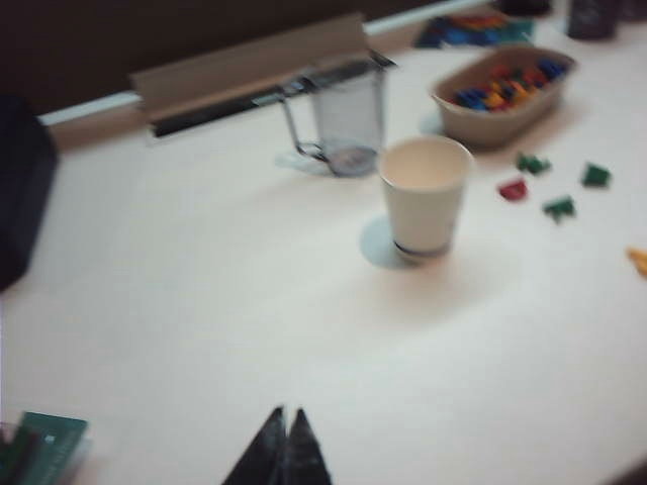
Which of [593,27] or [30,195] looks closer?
[30,195]

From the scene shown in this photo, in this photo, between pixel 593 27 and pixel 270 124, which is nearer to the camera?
pixel 270 124

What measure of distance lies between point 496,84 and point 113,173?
0.482m

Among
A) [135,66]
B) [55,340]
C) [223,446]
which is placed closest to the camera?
[223,446]

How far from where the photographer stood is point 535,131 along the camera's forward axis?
52.9 cm

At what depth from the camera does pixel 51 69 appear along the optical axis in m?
0.623

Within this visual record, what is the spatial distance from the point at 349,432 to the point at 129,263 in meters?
0.267

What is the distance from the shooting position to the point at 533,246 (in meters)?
0.400

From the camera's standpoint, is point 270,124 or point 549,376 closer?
point 549,376

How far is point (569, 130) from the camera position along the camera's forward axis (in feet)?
1.717

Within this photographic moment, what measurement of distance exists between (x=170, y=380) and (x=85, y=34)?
51.4 centimetres

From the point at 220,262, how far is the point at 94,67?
41.0 cm

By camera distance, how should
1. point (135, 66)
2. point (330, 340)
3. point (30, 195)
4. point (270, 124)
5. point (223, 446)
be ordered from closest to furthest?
point (223, 446)
point (330, 340)
point (30, 195)
point (270, 124)
point (135, 66)

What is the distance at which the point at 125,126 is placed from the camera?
0.646 m

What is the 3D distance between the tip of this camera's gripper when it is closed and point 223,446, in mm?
233

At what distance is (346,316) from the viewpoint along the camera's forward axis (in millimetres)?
365

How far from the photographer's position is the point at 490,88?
22.41 inches

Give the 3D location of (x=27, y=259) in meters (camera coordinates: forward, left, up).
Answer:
(0.446, 0.294, -0.015)

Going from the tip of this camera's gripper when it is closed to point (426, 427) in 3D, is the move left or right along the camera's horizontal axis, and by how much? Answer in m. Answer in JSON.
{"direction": "right", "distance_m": 0.069}

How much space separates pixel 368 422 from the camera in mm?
300

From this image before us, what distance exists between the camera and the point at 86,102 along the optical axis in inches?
26.26

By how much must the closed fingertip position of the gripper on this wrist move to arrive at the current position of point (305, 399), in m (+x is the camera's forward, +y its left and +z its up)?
(0.222, 0.009, -0.070)

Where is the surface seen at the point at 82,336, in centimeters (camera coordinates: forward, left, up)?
(37.8, 20.4, -7.6)

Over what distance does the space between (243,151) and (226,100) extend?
0.510ft

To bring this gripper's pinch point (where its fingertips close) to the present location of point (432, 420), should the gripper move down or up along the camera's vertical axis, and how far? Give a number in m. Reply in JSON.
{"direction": "down", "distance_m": 0.076}

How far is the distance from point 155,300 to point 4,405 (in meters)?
0.128

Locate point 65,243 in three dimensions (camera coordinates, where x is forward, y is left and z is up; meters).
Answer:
(0.469, 0.271, 0.001)
